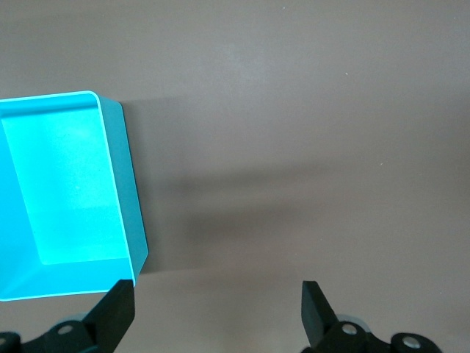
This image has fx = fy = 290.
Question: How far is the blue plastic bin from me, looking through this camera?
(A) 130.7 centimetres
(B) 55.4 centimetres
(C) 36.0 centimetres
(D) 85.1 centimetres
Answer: B

